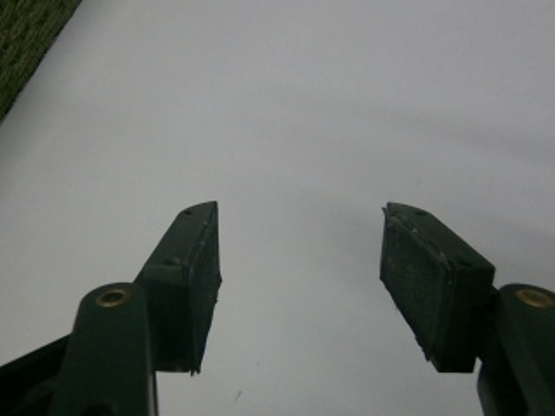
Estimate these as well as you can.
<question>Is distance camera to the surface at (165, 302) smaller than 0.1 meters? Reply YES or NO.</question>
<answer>YES</answer>
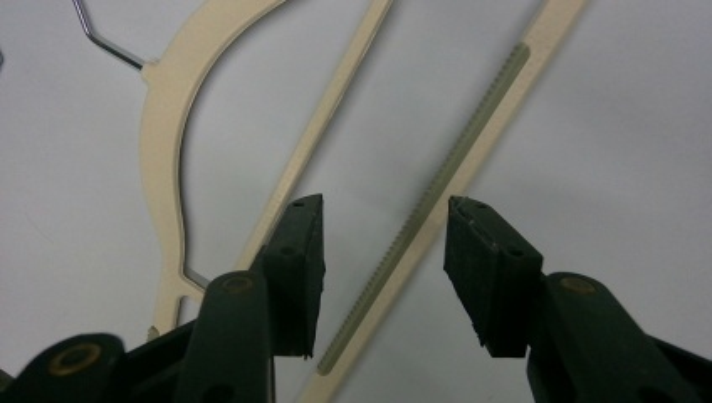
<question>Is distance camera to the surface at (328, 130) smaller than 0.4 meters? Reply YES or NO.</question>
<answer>YES</answer>
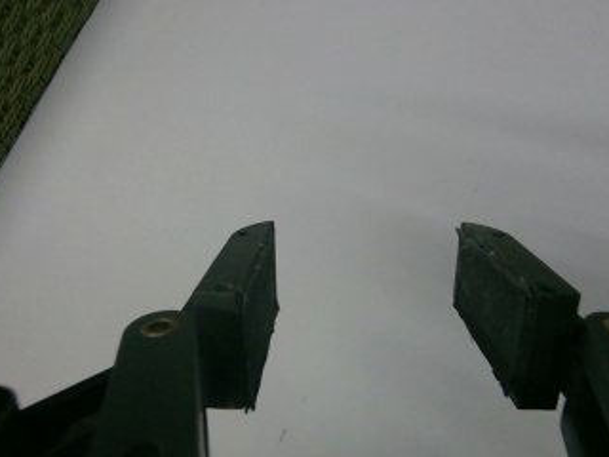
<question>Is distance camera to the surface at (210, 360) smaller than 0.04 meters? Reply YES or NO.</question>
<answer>NO</answer>
